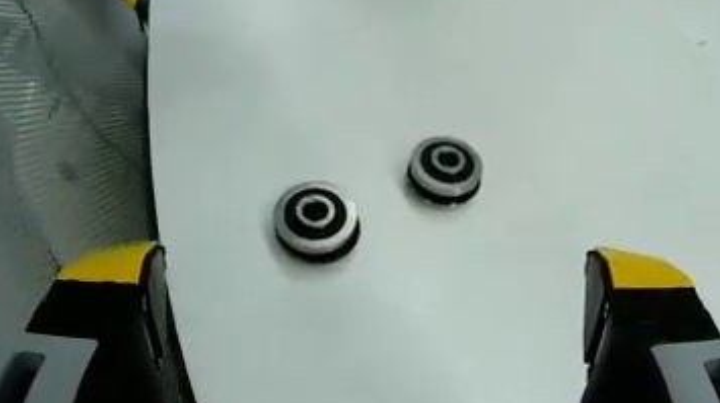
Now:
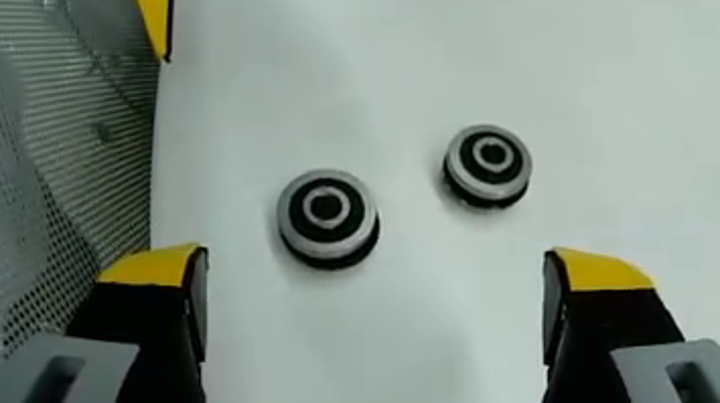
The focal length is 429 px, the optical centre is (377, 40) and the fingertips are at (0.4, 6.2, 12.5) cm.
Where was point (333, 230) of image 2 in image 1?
[323, 229]
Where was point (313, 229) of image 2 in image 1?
[305, 229]
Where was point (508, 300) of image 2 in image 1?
[473, 288]
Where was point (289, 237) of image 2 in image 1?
[283, 237]
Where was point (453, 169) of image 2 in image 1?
[416, 173]
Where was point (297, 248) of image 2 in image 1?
[291, 245]
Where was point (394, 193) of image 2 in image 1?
[366, 197]
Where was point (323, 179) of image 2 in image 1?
[310, 189]
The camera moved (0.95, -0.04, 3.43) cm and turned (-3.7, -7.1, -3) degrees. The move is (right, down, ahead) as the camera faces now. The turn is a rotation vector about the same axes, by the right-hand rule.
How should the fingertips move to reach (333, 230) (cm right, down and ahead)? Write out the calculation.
In image 1: (323, 229)
Lens distortion: too large to triangulate
Depth by eye ≈ 15.9 cm
Right of the camera ≈ -1.7 cm
Down from the camera ≈ 7.6 cm
From the fingertips = (right, down, depth) - fingertips = (-1.7, 7.6, 15.9) - (0.4, 6.2, 12.5) = (-2.1, 1.4, 3.4) cm
If I closed now, would that point be between the fingertips? no
